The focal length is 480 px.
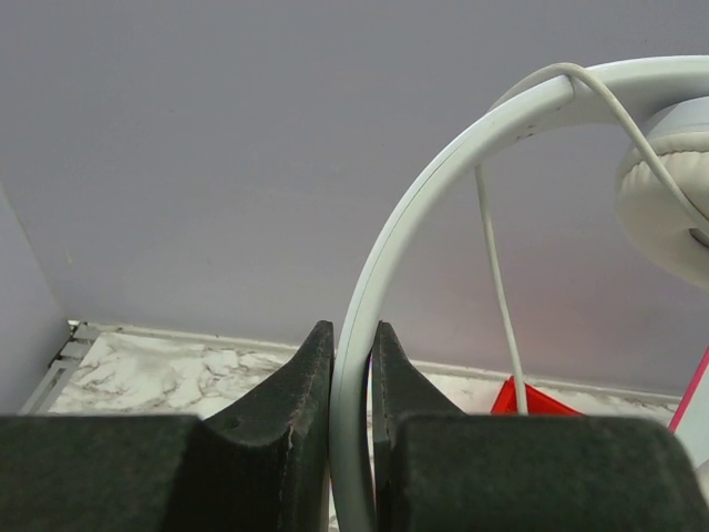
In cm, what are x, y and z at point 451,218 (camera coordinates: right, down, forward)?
(10.1, -4.9, 49.5)

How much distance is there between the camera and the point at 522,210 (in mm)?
477

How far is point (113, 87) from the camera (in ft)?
1.457

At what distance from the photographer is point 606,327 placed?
56.8 cm

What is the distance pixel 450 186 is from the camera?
0.120m

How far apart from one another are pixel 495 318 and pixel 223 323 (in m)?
0.353

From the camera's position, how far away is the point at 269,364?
0.623 metres

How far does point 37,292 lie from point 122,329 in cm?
10.7

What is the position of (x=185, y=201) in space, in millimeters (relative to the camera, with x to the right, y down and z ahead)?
(-179, -69, 520)

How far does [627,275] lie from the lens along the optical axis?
51.4cm

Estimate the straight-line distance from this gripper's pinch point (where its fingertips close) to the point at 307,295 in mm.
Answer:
447

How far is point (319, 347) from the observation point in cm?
11.7

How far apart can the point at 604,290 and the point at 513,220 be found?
15.2 cm

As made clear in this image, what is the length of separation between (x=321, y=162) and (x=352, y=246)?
4.20 inches

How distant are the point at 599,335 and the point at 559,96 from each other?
53.9cm

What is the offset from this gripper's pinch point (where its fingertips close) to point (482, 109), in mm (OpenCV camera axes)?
(111, -157, 265)

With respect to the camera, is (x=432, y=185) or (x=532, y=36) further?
(x=532, y=36)

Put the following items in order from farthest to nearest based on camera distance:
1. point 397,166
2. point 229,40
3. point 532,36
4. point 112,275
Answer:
point 112,275
point 397,166
point 229,40
point 532,36

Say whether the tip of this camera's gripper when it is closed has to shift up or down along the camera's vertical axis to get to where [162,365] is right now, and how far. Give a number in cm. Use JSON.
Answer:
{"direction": "down", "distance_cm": 10.4}

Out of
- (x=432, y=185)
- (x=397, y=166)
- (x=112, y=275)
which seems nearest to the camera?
(x=432, y=185)

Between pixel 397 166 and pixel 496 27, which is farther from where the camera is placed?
pixel 397 166

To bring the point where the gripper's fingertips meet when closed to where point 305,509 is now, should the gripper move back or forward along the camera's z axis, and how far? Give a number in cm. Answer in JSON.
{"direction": "back", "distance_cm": 7.3}

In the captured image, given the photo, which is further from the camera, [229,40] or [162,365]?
[162,365]

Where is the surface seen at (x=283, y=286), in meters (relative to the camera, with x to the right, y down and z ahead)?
(-0.086, 0.025, 0.587)

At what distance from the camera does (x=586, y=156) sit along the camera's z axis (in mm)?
428

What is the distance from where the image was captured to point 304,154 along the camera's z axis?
1.529ft

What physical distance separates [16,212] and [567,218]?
60.2 cm
